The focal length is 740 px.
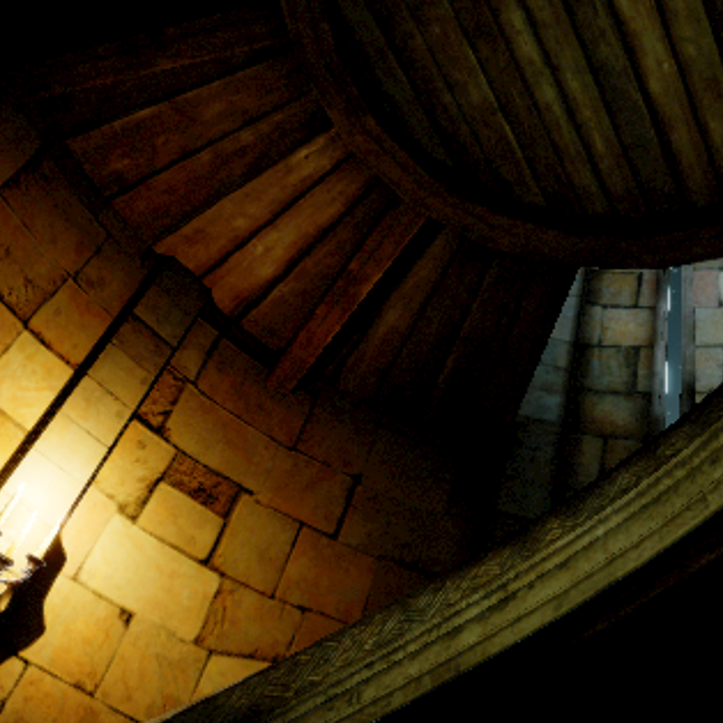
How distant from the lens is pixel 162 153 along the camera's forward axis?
5.67m

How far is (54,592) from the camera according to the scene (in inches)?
190

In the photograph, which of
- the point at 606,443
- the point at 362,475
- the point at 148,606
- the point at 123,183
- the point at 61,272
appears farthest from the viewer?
the point at 606,443

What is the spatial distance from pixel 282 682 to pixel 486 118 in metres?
3.36

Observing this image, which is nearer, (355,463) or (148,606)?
(148,606)

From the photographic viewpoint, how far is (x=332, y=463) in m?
6.55

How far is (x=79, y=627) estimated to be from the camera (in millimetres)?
4845

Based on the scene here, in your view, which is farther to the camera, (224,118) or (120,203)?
(120,203)

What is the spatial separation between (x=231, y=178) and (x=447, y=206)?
1.85 meters

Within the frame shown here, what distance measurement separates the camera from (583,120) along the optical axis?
4359 mm

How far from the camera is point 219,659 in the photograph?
522 cm

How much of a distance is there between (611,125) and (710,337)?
4.03 metres

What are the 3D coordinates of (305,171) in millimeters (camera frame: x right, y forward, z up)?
(-429, 5435, 1401)

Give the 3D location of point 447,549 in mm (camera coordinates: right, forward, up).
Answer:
(706, 6261, -1577)

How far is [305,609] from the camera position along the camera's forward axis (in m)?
5.67

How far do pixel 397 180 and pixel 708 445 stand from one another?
236 centimetres

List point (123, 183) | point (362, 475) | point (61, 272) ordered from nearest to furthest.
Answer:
1. point (61, 272)
2. point (123, 183)
3. point (362, 475)

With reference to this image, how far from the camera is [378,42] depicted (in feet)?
14.3

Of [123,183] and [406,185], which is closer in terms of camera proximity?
[406,185]

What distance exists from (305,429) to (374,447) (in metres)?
0.66

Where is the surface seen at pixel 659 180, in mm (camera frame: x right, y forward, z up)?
(1723, 4494, 1054)

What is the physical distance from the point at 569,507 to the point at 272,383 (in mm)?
3680

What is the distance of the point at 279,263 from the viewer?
6150 mm
